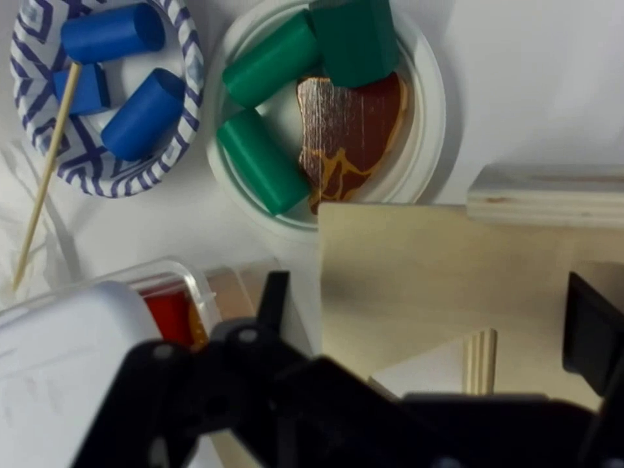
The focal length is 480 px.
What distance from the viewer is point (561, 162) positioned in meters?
0.25

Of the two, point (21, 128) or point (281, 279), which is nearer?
point (281, 279)

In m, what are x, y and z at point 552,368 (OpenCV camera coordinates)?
(0.076, 0.043, 0.149)

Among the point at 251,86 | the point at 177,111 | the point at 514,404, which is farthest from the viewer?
the point at 177,111

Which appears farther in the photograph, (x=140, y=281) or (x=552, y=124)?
(x=552, y=124)

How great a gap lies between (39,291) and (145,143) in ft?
0.53

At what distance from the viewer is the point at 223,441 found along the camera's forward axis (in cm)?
22.2

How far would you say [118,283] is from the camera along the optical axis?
216 millimetres

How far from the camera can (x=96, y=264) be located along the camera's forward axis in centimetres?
38.5

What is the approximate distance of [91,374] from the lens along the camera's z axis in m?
0.22

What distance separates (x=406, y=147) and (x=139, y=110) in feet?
0.56

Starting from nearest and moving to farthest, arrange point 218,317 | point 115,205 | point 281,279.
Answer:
point 281,279 → point 218,317 → point 115,205

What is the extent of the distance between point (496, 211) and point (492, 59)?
0.15 meters

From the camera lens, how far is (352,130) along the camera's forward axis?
275mm

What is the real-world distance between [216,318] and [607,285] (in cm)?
15.2

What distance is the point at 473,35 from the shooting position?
255mm

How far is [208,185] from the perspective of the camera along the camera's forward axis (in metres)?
0.33

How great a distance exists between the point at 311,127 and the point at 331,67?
0.04 meters

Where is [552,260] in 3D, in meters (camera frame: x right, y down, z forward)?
(0.073, 0.008, 0.142)

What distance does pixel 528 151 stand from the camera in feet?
0.84

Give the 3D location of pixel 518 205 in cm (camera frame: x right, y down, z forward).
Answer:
(5.9, -0.8, 13.6)

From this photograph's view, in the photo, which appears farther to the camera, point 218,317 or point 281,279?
point 218,317

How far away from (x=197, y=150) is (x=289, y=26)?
0.360ft
